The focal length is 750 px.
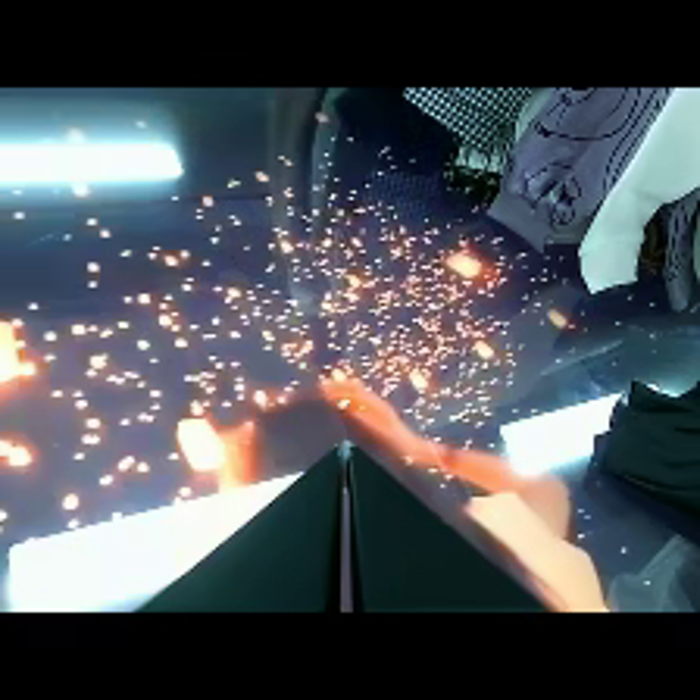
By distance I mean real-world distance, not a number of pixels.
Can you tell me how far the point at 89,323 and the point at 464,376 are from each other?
36.8 centimetres

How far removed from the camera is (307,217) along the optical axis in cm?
83.8

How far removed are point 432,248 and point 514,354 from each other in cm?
16.1

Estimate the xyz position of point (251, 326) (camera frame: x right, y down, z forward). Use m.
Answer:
(-0.071, -0.034, 0.715)

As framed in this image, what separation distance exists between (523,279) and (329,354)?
0.301 meters

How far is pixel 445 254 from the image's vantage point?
0.876 m

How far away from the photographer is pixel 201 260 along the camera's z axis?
29.38 inches

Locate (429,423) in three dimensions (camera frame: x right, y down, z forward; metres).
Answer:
(0.098, 0.058, 0.714)

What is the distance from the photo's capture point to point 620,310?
0.919 metres

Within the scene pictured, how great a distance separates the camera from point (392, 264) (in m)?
0.836

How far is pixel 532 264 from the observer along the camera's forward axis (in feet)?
3.015

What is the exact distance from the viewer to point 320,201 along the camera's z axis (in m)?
0.861

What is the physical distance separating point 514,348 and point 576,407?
91 millimetres

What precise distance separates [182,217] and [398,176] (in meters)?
0.302

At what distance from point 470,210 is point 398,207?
0.104 m

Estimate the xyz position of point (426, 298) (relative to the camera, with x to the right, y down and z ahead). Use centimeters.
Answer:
(10.9, -7.0, 82.1)

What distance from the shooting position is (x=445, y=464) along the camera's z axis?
69.1cm

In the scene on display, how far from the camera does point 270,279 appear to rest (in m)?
0.761
